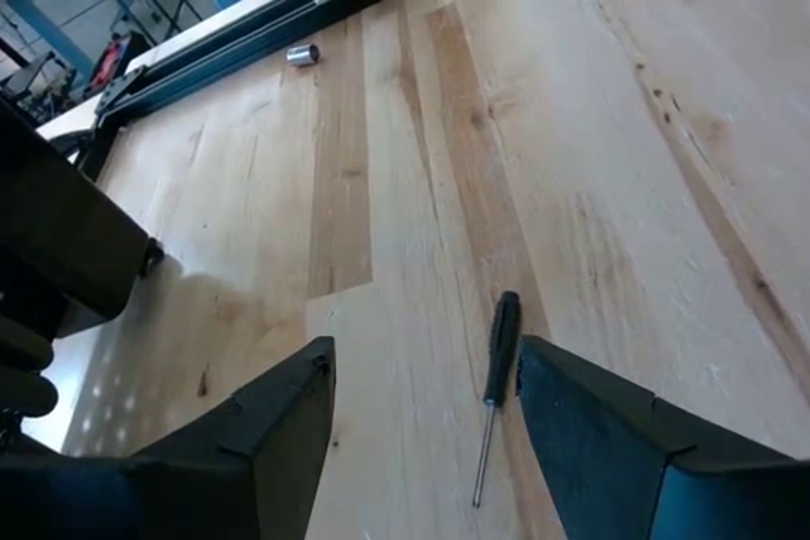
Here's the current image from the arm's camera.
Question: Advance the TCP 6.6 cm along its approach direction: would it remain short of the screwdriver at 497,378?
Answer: yep

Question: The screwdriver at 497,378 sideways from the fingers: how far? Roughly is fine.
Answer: 4 cm right

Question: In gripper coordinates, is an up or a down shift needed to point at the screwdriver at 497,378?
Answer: down

